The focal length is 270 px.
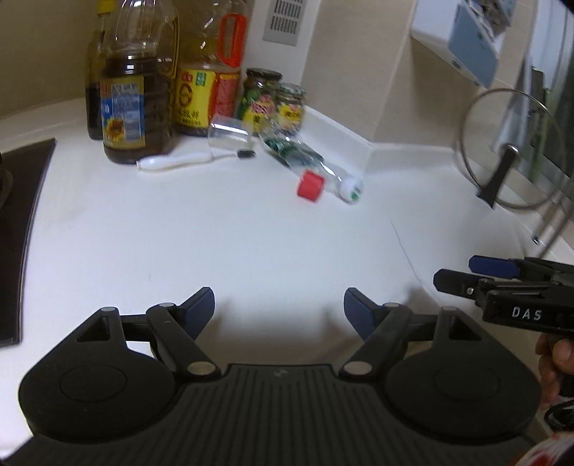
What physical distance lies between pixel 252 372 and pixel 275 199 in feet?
0.916

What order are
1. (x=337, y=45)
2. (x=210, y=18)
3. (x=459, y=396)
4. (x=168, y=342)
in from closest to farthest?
(x=459, y=396) → (x=168, y=342) → (x=210, y=18) → (x=337, y=45)

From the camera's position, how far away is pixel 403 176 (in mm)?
487

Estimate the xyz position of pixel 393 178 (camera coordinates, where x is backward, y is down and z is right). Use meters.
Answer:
(-0.465, -0.096, 0.213)

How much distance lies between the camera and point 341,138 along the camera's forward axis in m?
0.453

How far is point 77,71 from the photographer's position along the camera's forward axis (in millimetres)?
356

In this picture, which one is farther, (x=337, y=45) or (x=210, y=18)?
(x=337, y=45)

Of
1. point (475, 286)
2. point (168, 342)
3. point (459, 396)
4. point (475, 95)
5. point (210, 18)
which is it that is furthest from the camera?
point (475, 95)

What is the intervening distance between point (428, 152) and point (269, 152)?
377 mm

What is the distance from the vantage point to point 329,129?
1.547 ft

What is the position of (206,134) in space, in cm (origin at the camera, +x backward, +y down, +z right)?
(-42.8, -16.3, -12.4)

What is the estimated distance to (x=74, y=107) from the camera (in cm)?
39.8

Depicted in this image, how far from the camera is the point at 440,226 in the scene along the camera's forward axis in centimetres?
37.8

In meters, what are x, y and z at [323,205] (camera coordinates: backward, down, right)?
(-0.342, -0.031, 0.057)

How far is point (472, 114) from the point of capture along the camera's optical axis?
58.4 cm

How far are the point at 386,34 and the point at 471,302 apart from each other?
1.342ft

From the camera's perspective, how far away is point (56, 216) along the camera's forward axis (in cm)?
22.7

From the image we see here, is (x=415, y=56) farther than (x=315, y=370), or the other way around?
(x=415, y=56)

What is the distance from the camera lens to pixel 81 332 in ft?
0.225

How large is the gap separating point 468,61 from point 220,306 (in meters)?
0.501

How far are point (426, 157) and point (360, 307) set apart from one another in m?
0.556

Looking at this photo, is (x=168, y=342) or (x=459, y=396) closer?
(x=459, y=396)

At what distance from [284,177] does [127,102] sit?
23.9 centimetres
